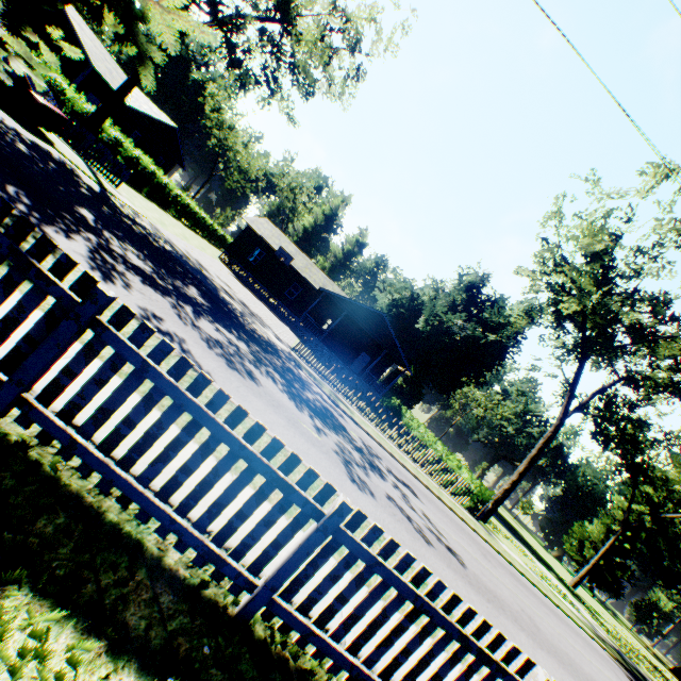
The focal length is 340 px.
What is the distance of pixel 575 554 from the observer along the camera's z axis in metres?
58.4

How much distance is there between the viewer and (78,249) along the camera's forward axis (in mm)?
6789

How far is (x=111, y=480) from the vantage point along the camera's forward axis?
2.65m

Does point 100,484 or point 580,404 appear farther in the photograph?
point 580,404

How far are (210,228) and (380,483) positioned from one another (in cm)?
4342

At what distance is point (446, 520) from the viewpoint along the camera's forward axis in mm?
13047

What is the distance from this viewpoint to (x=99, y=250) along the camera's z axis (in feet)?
25.3

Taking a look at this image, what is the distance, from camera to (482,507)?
2012 cm

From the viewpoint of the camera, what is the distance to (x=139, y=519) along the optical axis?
273 cm

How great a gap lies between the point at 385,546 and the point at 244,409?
1.69 m

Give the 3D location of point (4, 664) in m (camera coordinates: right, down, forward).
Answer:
(-1.60, 1.55, 1.62)

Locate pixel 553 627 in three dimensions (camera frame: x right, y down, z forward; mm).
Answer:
(7617, 10238, 12156)

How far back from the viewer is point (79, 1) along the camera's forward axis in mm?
3014

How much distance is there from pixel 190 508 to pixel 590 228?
2548 centimetres

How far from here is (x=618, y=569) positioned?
55.7 meters

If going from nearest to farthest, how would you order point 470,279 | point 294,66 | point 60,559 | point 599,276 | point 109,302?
point 60,559
point 109,302
point 294,66
point 599,276
point 470,279

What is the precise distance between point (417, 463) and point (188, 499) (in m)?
18.7

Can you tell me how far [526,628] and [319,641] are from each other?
381 inches

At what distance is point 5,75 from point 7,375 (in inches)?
148

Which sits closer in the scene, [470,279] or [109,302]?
[109,302]

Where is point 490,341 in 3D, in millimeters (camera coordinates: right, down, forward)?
(17864, 64, 40688)

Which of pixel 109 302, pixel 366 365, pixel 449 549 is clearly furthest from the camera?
pixel 366 365

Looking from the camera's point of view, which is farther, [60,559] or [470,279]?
[470,279]
